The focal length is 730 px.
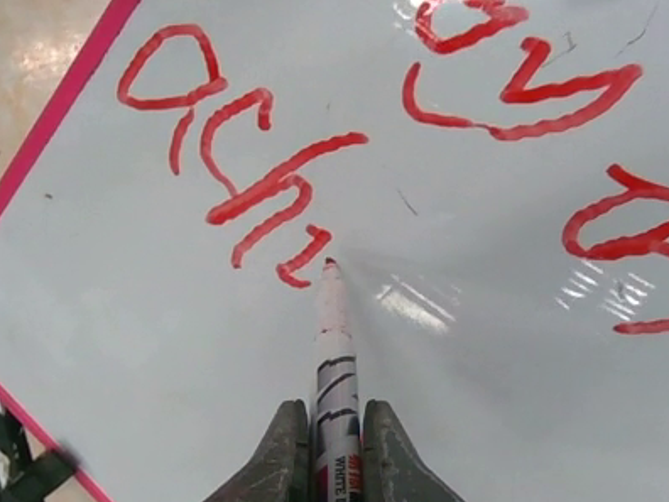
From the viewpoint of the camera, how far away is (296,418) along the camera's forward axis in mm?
125

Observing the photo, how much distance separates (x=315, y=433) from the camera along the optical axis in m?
0.120

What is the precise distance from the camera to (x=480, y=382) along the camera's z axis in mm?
194

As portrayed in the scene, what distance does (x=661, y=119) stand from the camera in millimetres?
150

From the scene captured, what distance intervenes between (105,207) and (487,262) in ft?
0.383

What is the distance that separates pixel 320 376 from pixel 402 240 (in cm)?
5.3

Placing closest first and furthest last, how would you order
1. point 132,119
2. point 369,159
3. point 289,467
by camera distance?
point 289,467, point 369,159, point 132,119

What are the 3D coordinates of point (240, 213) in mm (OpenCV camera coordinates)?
(-26, -10, 205)

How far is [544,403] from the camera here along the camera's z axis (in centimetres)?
18.8

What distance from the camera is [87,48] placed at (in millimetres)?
204

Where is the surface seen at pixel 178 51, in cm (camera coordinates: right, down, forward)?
(-4.0, -5.1, 19.3)

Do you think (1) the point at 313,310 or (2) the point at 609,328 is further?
(1) the point at 313,310

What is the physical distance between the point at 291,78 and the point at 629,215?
8.6 cm

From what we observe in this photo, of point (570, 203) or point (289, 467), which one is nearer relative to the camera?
point (289, 467)

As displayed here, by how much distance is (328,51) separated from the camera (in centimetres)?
17.6

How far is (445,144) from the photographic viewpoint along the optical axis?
17.3 centimetres

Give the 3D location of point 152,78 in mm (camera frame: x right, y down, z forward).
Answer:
(-48, -45, 199)

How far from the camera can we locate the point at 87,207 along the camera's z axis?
228mm

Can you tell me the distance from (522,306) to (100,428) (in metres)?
0.171

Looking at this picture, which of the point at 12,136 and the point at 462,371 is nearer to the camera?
the point at 462,371

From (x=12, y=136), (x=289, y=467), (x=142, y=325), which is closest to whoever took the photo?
(x=289, y=467)

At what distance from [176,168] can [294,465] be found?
0.408 feet

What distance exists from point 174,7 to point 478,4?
0.077 m
